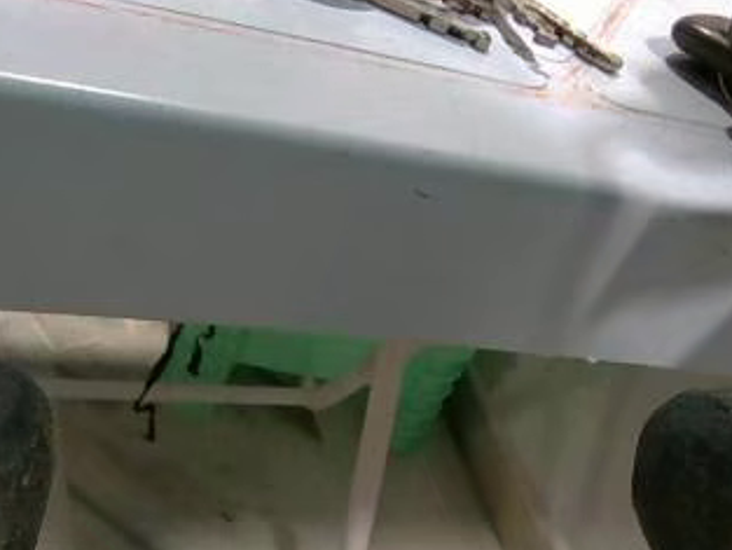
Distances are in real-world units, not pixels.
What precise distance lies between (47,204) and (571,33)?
14.3cm

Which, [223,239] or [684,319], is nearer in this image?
[223,239]

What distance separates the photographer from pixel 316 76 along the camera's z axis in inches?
6.66

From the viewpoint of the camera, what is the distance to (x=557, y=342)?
0.194 metres

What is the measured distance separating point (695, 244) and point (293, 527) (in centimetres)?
83.7

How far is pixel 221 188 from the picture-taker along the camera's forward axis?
0.488 feet

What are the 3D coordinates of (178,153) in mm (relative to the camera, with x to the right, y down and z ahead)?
(-28, -18, 143)

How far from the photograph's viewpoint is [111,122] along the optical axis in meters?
0.137

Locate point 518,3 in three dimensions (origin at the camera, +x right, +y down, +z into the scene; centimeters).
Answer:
(3.6, -6.4, 23.2)

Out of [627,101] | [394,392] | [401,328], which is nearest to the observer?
[401,328]

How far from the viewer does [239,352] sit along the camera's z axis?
951mm

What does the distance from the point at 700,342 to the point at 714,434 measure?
0.123m

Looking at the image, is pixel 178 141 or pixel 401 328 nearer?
pixel 178 141

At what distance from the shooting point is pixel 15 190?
0.136 meters

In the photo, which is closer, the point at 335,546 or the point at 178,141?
the point at 178,141

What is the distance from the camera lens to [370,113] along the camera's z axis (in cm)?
16.5

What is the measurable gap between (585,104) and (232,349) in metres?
0.767

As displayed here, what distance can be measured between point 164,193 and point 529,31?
0.118 meters

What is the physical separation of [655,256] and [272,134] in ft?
0.276

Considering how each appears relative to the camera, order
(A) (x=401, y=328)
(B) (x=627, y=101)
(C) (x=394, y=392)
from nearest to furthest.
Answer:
(A) (x=401, y=328) < (B) (x=627, y=101) < (C) (x=394, y=392)

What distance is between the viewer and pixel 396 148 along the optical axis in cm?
15.9

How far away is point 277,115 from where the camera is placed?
0.497 ft

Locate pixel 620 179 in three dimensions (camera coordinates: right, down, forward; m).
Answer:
(0.047, -0.018, 0.183)
